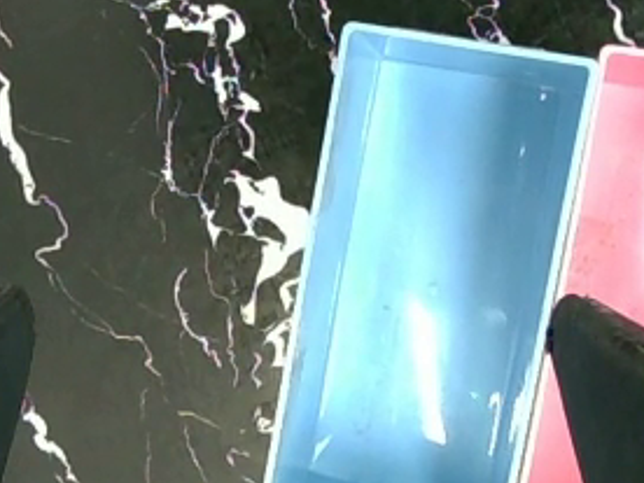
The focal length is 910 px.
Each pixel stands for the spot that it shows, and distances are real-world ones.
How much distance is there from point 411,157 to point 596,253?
7.5 cm

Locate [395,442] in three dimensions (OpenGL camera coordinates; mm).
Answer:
(28, -75, -347)

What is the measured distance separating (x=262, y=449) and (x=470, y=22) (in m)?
0.181

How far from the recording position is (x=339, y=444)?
0.350 m

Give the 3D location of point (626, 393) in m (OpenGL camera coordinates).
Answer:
(0.040, -0.020, -0.120)

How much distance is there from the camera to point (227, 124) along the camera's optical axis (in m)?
0.349

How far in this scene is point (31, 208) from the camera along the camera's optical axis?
1.196 ft

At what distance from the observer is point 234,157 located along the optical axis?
0.350m

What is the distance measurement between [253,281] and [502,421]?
10.7 cm

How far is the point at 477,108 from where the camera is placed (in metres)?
0.332

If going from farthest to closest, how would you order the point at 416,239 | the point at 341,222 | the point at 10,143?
the point at 10,143 > the point at 416,239 > the point at 341,222

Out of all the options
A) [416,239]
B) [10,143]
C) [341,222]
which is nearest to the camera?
[341,222]

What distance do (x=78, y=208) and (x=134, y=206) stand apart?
0.077 feet

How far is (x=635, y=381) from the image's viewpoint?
0.117m

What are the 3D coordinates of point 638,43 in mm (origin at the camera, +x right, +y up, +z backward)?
(113, 71, -324)

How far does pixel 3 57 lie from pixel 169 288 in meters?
0.115

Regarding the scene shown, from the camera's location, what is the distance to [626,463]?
0.395 feet

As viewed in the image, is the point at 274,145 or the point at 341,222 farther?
the point at 274,145

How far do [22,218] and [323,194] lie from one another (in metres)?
0.152

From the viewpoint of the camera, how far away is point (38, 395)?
1.218ft

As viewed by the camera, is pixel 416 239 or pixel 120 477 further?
pixel 120 477

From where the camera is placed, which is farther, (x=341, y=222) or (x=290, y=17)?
(x=290, y=17)

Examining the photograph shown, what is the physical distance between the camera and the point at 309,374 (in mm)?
313
